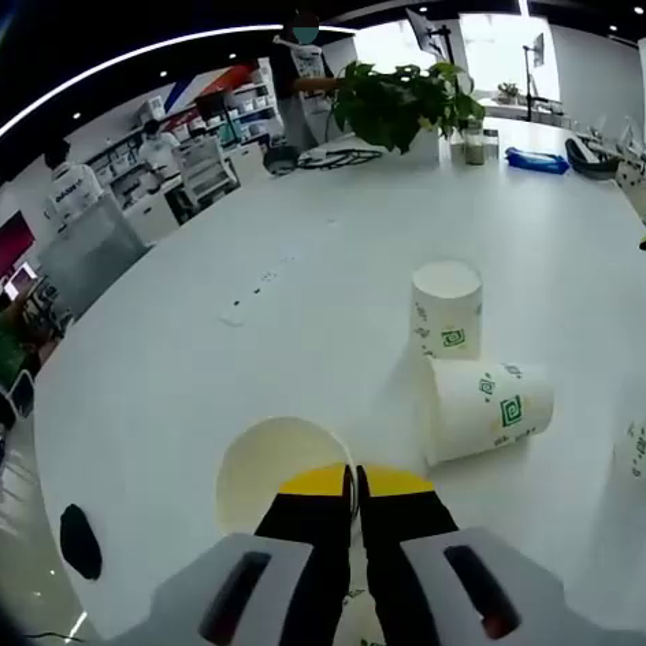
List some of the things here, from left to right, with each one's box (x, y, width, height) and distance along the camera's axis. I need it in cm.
1. office chair: [174, 135, 63, 73], 222.7 cm
2. black cable: [297, 149, 85, 21], 85.7 cm
3. green potted plant: [333, 62, 151, 98], 51.9 cm
4. small glass jar: [463, 120, 23, 46], 57.7 cm
5. blue plastic packet: [505, 148, 64, 27], 51.6 cm

